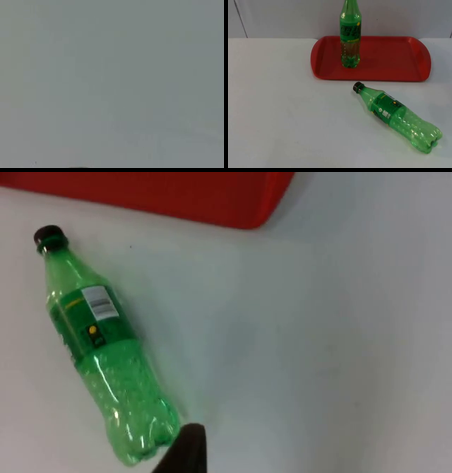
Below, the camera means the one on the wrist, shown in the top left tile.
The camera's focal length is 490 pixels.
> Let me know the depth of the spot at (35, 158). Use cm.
45.2 cm, roughly.
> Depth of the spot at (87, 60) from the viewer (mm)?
It's 520 mm away.
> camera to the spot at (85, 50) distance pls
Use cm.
52.9 cm from the camera.
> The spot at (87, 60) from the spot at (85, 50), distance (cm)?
That's roughly 1.5 cm.
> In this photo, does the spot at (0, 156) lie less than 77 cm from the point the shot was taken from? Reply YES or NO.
YES
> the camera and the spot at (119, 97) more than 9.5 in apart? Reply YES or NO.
YES
